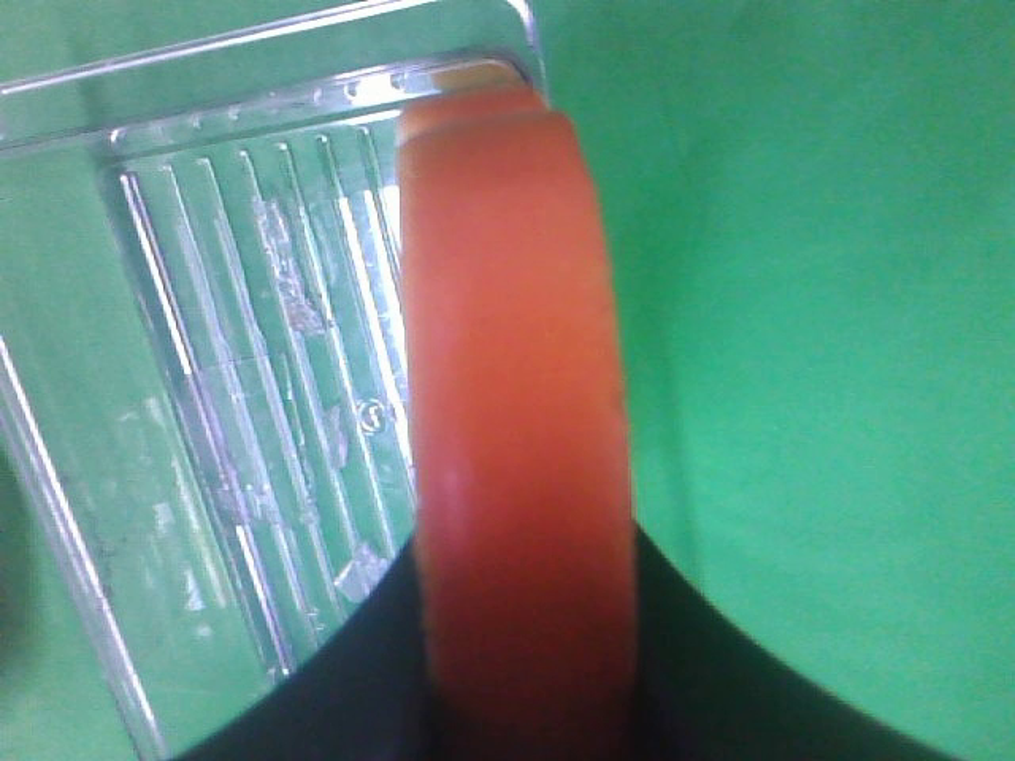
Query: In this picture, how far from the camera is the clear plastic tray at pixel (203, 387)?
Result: around 23.4 cm
